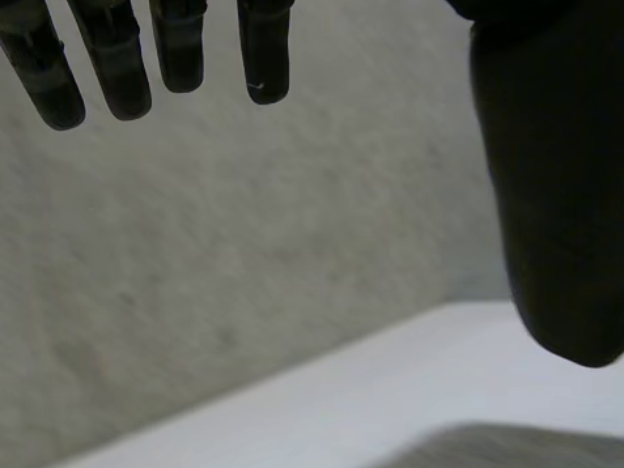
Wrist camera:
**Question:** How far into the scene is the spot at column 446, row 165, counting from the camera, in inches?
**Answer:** 38.3 in, roughly.

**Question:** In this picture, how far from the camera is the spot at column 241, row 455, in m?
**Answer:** Looks like 0.480 m.

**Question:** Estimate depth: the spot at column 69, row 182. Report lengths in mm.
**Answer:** It's roughly 554 mm from the lens.

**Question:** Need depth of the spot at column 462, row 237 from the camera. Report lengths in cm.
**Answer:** Approximately 97.7 cm.

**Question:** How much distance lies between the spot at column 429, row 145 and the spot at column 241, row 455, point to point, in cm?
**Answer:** My estimate is 66.0 cm.

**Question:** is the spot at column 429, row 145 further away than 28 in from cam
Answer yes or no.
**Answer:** Yes

